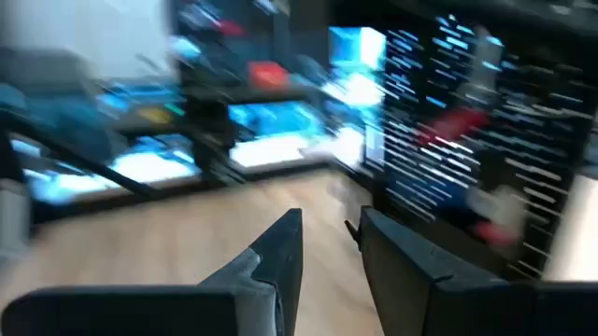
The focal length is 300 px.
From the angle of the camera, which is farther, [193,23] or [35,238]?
[193,23]

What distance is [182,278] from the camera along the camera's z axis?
47.6cm

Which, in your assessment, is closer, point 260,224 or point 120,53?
point 260,224

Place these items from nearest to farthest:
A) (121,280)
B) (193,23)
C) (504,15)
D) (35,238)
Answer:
1. (504,15)
2. (121,280)
3. (35,238)
4. (193,23)

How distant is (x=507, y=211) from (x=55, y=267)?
67.6cm

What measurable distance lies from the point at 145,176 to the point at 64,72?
1942 mm

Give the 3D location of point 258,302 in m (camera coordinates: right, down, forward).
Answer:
(-0.007, 0.021, 0.046)

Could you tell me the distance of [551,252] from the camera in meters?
0.298

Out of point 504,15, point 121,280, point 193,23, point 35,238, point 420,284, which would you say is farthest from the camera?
point 193,23

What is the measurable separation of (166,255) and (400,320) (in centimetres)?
54.3

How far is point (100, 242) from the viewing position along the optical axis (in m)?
0.569

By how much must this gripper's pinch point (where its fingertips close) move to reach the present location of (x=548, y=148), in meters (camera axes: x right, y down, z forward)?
(0.225, -0.038, 0.180)

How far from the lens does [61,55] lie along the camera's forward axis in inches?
80.10

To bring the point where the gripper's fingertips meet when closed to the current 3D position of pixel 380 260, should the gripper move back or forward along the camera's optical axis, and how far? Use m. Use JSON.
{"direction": "back", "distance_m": 0.027}

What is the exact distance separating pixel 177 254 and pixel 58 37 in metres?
2.270

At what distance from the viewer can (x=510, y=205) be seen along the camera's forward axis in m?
0.330

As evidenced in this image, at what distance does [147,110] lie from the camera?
1037 millimetres

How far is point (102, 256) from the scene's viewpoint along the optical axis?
52.8 cm

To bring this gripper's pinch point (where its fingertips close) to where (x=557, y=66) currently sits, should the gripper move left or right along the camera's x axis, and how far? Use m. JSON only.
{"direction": "right", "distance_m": 0.214}

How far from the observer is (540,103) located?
0.943 feet

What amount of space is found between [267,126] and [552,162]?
0.944 meters

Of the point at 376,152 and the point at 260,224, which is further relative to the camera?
the point at 260,224

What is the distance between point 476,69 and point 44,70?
2637mm

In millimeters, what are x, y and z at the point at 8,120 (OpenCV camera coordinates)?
(-559, -91, 568)

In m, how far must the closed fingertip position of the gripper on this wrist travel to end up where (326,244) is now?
0.465

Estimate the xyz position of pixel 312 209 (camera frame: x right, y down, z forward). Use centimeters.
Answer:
(1.9, 9.1, 67.6)

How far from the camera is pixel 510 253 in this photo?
33.4 centimetres
